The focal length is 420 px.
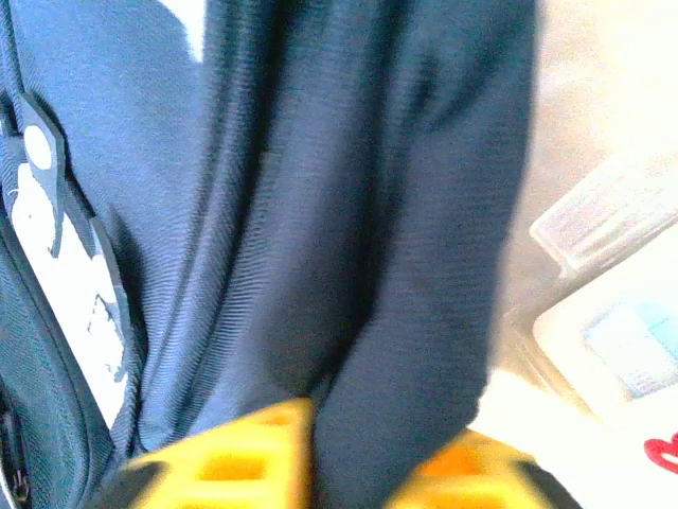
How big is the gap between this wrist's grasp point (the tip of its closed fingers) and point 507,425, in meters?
0.04

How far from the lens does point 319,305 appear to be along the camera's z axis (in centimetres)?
8.6

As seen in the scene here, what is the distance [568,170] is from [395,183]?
0.120 feet

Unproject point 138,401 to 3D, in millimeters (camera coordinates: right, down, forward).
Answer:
(-62, 44, 128)

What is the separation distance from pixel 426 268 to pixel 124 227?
3.55 inches

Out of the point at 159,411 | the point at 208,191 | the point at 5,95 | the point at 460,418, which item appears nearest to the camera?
the point at 460,418

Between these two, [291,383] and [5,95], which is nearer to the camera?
[291,383]

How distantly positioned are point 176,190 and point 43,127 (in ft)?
0.22

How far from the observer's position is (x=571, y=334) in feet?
0.28

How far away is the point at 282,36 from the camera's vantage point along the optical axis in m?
0.08

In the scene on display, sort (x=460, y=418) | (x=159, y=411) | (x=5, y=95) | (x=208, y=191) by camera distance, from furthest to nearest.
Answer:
(x=5, y=95)
(x=159, y=411)
(x=208, y=191)
(x=460, y=418)

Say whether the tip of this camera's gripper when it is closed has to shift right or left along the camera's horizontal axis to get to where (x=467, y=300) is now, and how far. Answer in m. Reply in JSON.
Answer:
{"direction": "right", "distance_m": 0.020}

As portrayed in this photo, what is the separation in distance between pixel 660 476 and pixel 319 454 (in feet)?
0.22

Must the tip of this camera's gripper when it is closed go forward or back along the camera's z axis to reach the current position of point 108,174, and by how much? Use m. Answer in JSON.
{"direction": "forward", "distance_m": 0.024}

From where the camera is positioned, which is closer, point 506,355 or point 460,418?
point 460,418

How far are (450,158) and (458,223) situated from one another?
11 millimetres

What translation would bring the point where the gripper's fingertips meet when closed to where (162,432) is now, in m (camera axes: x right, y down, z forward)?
(-0.052, 0.014, 0.026)

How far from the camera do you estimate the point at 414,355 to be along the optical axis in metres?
0.07

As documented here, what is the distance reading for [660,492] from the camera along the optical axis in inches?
3.16

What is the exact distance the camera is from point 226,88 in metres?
0.08

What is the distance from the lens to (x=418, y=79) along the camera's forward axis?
71 mm

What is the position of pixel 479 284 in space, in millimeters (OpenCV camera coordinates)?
(23, 4, 69)

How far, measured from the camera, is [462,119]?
70 millimetres

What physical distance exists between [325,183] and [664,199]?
6.1 cm

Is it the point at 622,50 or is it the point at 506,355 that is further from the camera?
the point at 506,355

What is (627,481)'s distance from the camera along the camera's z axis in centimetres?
8.3

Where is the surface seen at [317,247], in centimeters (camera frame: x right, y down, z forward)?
(-0.4, -0.2, 8.2)
